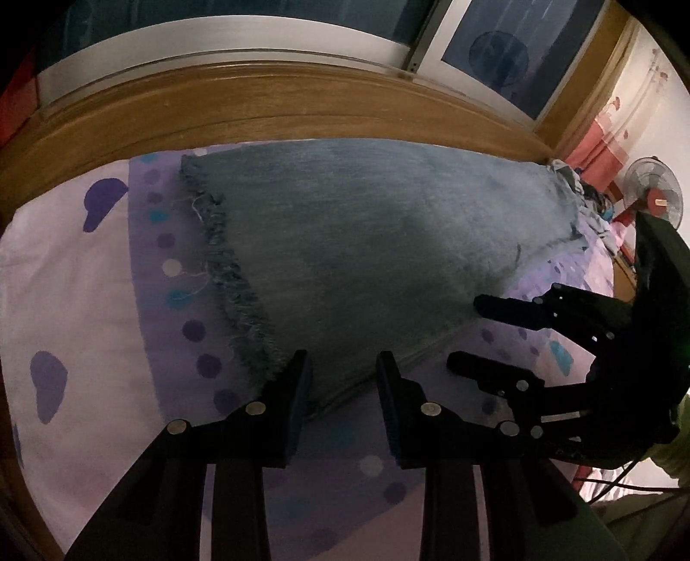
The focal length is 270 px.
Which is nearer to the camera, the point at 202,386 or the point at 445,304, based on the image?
the point at 202,386

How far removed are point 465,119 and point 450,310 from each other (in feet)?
1.157

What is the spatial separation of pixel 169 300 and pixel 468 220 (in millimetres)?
249

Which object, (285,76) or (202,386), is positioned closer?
(202,386)

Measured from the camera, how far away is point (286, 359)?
0.119 metres

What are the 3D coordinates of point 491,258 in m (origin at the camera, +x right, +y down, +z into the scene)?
(0.132, -0.029, 0.211)

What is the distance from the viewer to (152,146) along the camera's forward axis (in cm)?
15.7

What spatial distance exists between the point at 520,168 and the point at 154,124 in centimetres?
60.9

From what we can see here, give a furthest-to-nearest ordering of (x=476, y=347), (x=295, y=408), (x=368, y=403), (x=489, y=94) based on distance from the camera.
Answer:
(x=489, y=94) > (x=476, y=347) > (x=368, y=403) > (x=295, y=408)

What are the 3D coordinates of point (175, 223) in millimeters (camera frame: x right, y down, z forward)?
(-103, -41, 135)

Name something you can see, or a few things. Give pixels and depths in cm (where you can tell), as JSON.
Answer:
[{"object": "fan", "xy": [653, 199]}, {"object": "blue-grey cloth", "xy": [388, 241], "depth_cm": 18.1}, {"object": "purple dotted bedsheet", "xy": [86, 302]}, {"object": "red curtain", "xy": [594, 143]}, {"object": "wooden ledge", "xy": [258, 108], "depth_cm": 19.2}]

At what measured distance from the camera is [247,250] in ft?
0.467

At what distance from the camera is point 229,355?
110 millimetres

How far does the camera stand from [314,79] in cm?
19.4

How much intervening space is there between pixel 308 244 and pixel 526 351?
0.599 feet

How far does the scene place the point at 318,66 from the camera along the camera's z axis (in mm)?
187

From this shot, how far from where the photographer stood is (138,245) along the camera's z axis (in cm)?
11.8

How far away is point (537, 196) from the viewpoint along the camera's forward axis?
1.203 ft
